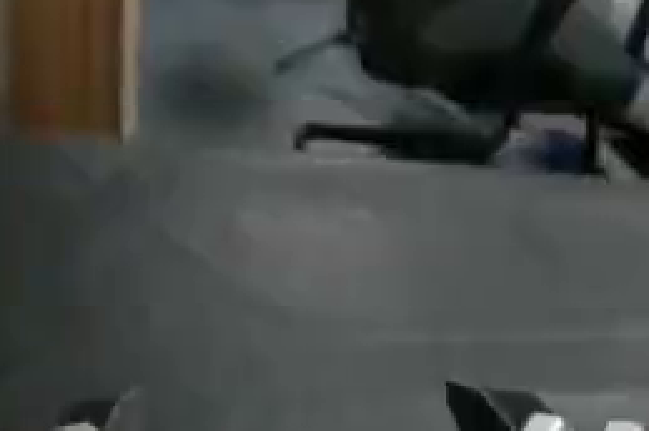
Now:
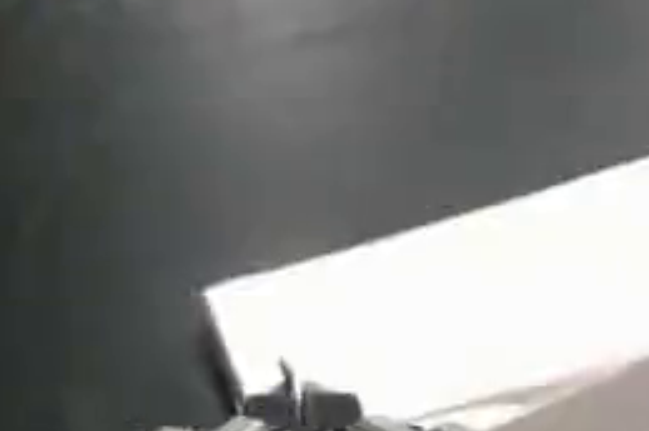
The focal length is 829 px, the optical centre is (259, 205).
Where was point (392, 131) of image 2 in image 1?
out of view
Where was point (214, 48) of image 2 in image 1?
[371, 380]
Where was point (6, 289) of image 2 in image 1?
out of view
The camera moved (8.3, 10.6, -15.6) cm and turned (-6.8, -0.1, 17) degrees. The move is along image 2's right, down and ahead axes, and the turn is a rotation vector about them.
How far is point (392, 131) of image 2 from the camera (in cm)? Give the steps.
In image 1: out of view, so can't triangulate
Depth by eye: about 40.6 cm
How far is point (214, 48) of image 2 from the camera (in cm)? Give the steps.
In image 1: (371, 380)
Lens distortion: small
Corrected for the turn = (371, 380) rotated by (6.8, 0.1, -17) degrees = (402, 241)
Disparity in y = 241 - 48 = 193 px
Pixels from centre = 241 - 205 = 36 px
Depth = (focal length * move down - pixels from centre * move ahead) / disparity = (829 * 10.6 - 36 * (-15.6)) / 193 = (8787.4 - (-561.6)) / 193 = 9349 / 193 = 48.4 cm
